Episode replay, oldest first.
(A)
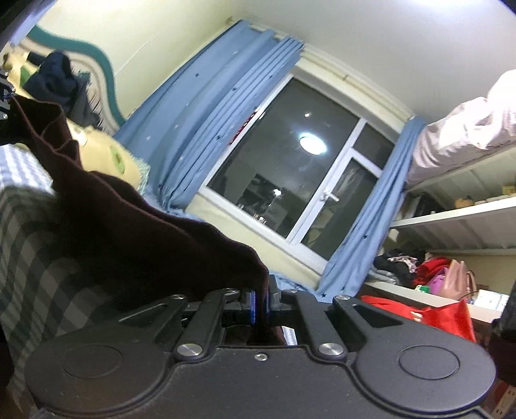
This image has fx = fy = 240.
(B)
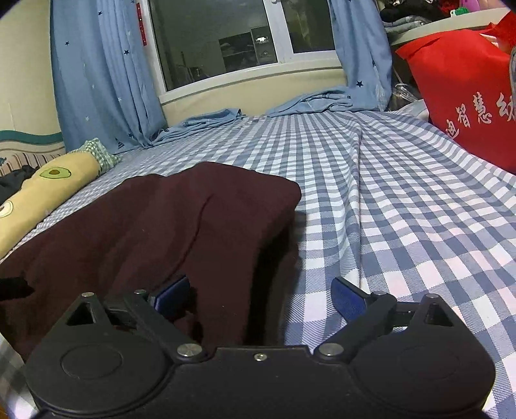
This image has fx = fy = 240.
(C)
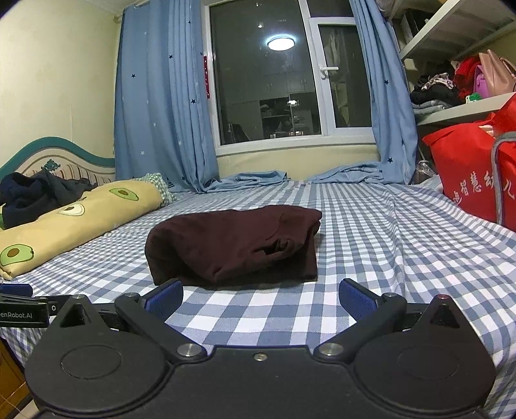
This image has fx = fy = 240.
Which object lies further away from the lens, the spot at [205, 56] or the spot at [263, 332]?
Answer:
the spot at [205, 56]
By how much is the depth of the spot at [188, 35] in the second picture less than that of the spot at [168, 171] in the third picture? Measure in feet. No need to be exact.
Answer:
2 ft
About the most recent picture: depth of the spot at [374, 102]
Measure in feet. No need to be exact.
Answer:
approximately 4 ft
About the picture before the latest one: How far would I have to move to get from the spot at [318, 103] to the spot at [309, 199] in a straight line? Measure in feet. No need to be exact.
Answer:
approximately 3 ft
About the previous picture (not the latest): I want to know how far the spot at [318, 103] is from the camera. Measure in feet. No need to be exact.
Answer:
approximately 3 ft
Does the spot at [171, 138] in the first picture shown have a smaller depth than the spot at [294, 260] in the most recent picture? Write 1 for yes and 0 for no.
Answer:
0
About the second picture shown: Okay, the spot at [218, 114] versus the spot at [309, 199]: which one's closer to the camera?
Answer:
the spot at [309, 199]
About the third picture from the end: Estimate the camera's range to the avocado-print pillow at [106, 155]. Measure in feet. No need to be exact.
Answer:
approximately 3 ft
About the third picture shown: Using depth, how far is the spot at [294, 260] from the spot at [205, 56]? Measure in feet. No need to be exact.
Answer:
approximately 6 ft
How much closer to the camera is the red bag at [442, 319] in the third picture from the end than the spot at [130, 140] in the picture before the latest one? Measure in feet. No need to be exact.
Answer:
3 ft
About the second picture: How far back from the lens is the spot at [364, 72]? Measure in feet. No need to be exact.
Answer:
approximately 3 ft
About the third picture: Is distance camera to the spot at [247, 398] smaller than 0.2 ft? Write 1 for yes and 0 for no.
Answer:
1
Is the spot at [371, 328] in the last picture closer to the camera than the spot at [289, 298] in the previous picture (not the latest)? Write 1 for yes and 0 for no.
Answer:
1
